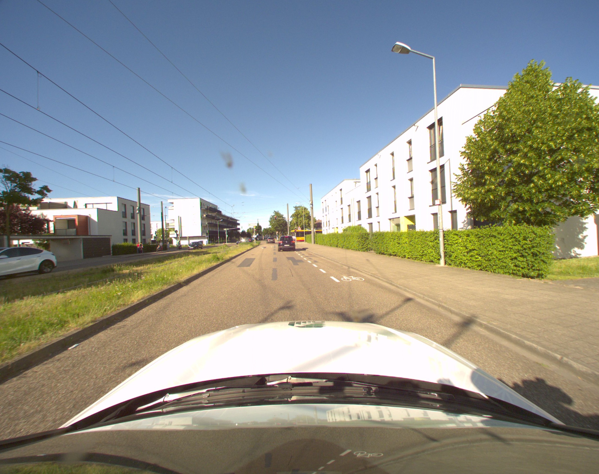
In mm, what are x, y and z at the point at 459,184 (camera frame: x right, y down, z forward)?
(6277, -2044, 9033)

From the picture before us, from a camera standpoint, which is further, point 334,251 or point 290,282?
point 334,251

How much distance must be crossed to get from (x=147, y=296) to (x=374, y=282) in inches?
244

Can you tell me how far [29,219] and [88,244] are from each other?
7505mm

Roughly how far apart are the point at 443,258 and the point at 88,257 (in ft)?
112

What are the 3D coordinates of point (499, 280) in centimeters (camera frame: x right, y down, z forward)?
(520, 116, 596)

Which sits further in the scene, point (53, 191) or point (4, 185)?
point (53, 191)

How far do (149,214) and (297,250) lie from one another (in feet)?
122

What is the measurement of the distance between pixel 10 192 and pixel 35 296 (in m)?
13.7

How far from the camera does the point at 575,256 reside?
29.8 feet

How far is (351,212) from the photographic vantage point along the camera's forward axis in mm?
29883

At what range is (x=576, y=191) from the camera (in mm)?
6536

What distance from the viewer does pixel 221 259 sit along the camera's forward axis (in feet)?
45.2

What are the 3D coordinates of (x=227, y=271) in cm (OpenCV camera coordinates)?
(-339, 158, 1000)

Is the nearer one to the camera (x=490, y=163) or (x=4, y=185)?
(x=490, y=163)

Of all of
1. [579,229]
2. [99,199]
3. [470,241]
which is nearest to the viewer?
[470,241]

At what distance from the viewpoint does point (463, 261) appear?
840 cm

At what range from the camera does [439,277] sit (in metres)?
6.81

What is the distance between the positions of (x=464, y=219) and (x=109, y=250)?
3729 centimetres

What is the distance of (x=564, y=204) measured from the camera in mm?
6518

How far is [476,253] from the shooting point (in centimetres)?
770

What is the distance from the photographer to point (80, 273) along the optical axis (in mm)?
11563

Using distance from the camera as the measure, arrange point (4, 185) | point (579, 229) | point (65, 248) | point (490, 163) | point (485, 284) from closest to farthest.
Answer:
point (485, 284) < point (490, 163) < point (579, 229) < point (4, 185) < point (65, 248)
